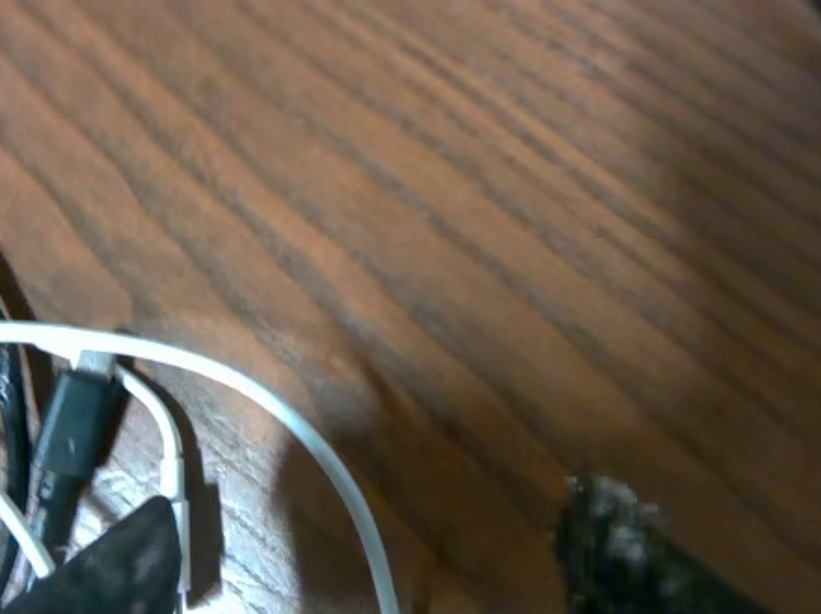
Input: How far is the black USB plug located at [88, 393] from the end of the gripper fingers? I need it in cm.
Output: 6.3
